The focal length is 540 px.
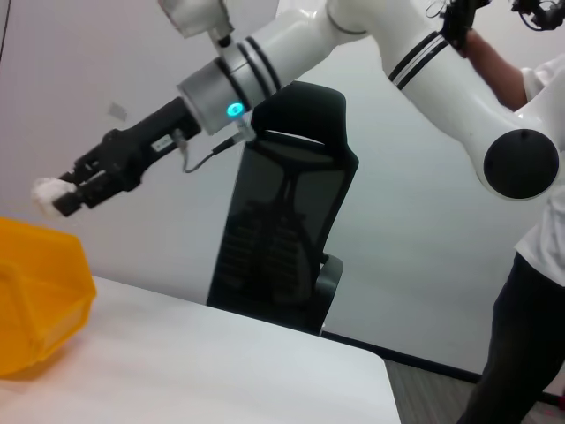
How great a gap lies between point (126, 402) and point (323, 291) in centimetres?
99.8

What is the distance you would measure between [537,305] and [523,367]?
0.594 ft

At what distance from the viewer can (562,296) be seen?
137.8cm

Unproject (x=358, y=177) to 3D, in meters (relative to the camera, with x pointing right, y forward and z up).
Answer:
(0.413, 2.694, 0.187)

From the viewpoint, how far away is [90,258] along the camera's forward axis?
88.8cm

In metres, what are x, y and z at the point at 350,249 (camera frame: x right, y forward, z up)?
(0.384, 2.772, -0.182)

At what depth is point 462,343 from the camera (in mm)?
2876

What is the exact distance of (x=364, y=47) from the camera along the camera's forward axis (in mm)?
2559

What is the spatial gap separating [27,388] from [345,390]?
0.366 m

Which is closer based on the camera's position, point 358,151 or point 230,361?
point 230,361

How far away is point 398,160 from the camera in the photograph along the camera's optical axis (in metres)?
2.675

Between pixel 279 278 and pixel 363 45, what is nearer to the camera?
pixel 279 278

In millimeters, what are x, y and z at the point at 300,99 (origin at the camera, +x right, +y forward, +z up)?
(85, 1891, 405)

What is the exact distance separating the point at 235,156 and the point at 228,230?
1.135 metres

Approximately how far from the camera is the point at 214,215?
2.866ft

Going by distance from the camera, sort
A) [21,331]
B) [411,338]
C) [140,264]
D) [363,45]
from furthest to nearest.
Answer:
1. [411,338]
2. [363,45]
3. [140,264]
4. [21,331]

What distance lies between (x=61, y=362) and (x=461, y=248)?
8.170ft

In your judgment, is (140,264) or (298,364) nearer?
(298,364)

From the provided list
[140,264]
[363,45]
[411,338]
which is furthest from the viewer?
[411,338]

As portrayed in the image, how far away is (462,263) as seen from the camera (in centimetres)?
278.8

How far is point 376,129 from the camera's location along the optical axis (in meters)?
2.643

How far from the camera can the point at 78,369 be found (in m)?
0.570

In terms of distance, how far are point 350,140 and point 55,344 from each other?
7.375 ft
